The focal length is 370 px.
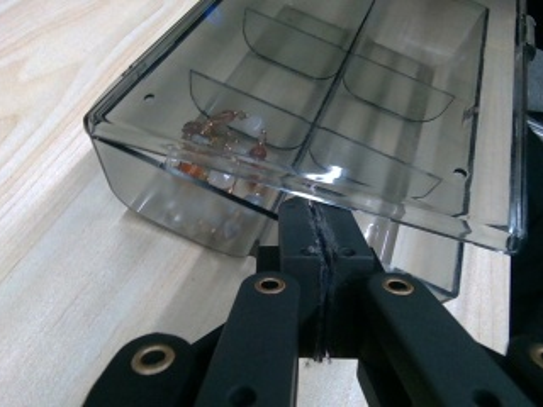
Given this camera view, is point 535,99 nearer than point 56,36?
No

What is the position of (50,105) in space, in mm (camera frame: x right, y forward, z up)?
(-103, 173, 46)

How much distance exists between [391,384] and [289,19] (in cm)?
23.2

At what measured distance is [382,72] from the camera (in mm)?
229

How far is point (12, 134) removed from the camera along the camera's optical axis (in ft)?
0.530

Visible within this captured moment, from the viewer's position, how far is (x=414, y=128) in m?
0.207

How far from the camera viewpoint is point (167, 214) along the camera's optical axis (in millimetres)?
139

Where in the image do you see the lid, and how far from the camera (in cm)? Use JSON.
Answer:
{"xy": [392, 77], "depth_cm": 22.8}

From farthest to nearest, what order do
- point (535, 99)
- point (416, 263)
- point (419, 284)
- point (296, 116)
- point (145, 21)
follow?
point (535, 99)
point (145, 21)
point (296, 116)
point (416, 263)
point (419, 284)

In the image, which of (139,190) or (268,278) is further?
(139,190)

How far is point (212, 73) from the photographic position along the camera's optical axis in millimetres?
201

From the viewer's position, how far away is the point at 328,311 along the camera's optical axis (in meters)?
0.078

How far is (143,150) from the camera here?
0.385ft

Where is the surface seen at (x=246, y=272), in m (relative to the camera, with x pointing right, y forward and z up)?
(-0.010, 0.148, -0.027)

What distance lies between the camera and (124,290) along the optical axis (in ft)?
0.445

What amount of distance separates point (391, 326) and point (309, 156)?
129mm

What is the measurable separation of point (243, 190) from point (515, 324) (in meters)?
0.237

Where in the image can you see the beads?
(216, 134)

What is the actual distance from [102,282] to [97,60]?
123mm
